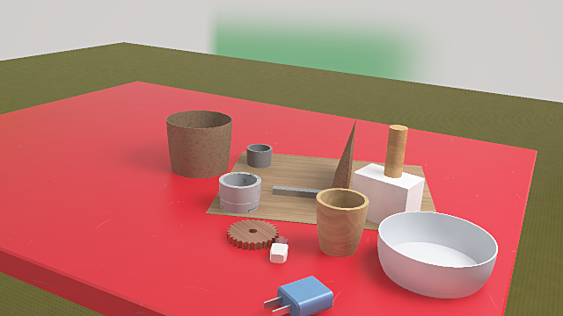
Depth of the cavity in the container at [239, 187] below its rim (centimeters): 2.4
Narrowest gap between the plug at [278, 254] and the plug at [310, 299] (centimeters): 4.6
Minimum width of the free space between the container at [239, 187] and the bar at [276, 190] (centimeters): 2.8
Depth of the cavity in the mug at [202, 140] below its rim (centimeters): 6.1
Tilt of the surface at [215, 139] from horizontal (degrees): 87
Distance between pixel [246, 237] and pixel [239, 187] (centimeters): 7.1
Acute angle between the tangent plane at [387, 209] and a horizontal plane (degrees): 90
